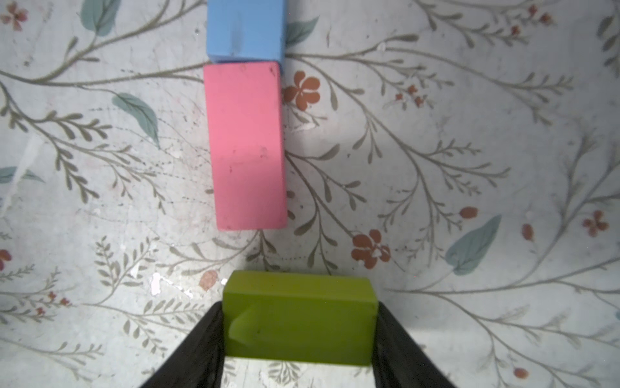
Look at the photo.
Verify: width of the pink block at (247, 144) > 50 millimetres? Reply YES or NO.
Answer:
NO.
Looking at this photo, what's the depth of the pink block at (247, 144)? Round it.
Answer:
9 centimetres.
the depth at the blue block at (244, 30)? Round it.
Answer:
8 centimetres.
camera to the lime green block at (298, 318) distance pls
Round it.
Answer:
8 centimetres.
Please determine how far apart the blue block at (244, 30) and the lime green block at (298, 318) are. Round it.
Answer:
10 centimetres.
